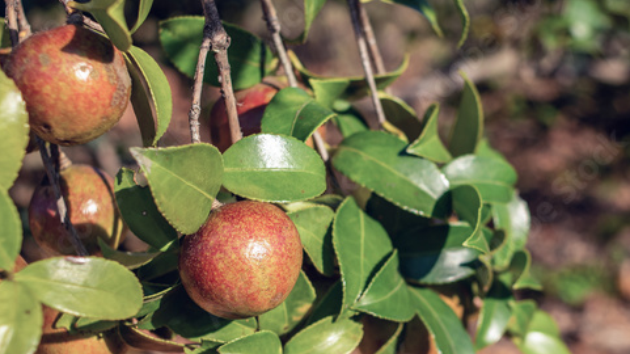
What's the z-distance of the ripe red-brown fruit at (70, 83) from the camera (cm)? 29.6 cm.
Can you tell how far pixel (53, 60) is from the camera (cm)? 29.6 cm.
What depth would a depth sensor at the camera report for pixel (203, 345) (cm)? 33.0 cm.
Which sits in front relative to the camera, pixel (427, 193) or pixel (79, 273)? Pixel (79, 273).
Please determine how far apart the ripe red-brown fruit at (70, 83) and pixel (53, 60) are. I need it in cm. 0.8 cm.
